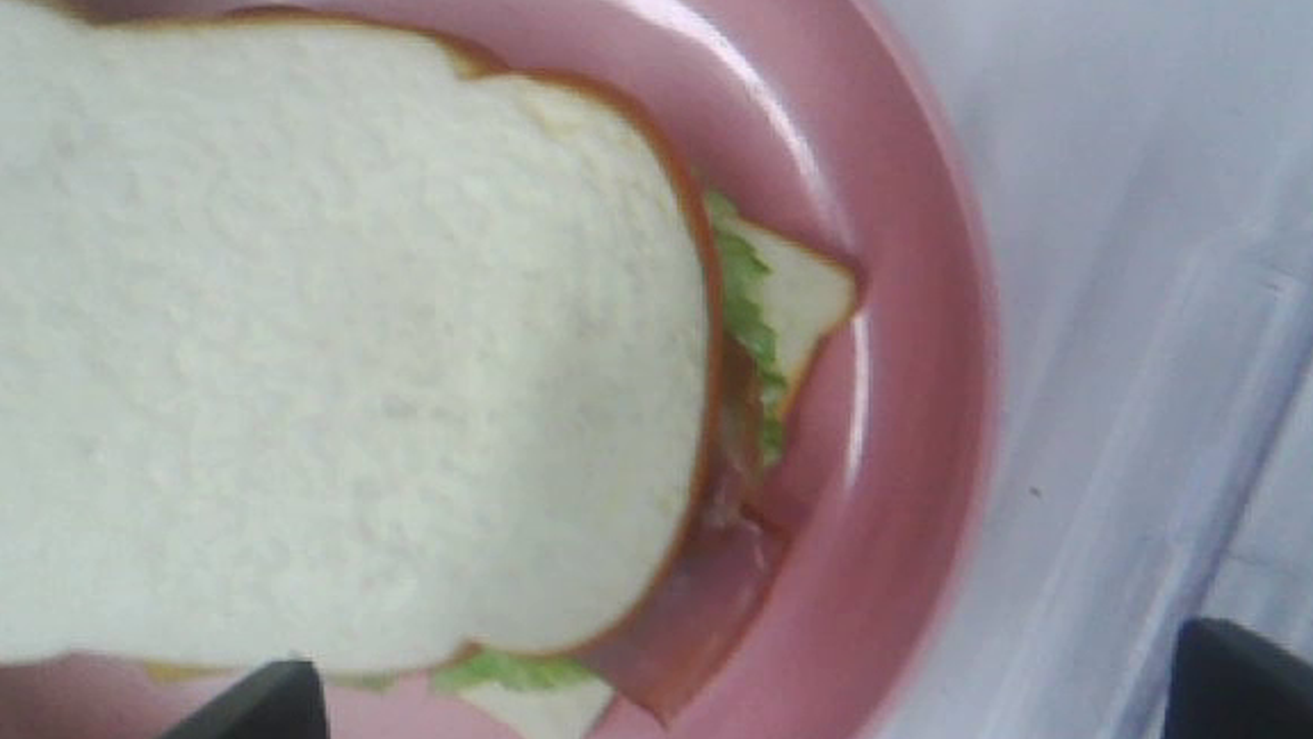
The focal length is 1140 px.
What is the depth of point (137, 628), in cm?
18.0
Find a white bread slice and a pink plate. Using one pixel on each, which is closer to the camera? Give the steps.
White bread slice: pixel (359, 313), depth ≈ 17.6 cm
Pink plate: pixel (755, 51), depth ≈ 21.4 cm
Comparison: 17.6 < 21.4
Answer: white bread slice
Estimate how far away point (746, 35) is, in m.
0.213
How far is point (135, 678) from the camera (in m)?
0.221
